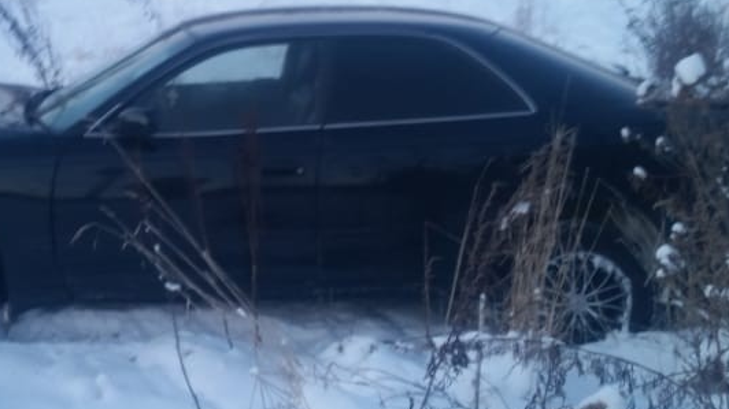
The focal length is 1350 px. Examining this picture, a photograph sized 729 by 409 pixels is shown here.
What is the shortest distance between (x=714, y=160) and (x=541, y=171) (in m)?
0.93

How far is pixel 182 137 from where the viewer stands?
5.44 m

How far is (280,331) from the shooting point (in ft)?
16.9

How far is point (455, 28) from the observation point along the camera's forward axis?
5.73m

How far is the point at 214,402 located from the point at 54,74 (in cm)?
418

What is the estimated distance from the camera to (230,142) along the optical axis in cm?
544

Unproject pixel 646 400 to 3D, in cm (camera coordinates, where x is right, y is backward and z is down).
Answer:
(92, -465, 64)

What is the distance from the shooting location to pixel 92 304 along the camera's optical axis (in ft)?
18.2

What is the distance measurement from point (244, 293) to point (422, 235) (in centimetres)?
76

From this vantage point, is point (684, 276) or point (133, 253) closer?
point (684, 276)

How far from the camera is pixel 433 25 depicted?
5.72 metres

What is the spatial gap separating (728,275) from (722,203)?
278mm

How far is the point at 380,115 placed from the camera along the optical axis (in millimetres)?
5547

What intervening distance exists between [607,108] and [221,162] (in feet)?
5.26

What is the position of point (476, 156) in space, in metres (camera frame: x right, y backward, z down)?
(0.45, -5.54, -0.20)

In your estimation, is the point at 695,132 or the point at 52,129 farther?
the point at 52,129

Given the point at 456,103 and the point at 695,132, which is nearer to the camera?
the point at 695,132

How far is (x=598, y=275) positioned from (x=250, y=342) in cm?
144

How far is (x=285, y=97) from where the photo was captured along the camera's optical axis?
5.58 meters

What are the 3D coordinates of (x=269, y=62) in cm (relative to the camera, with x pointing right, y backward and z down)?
(-40, -563, -60)

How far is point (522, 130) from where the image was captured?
5.57m
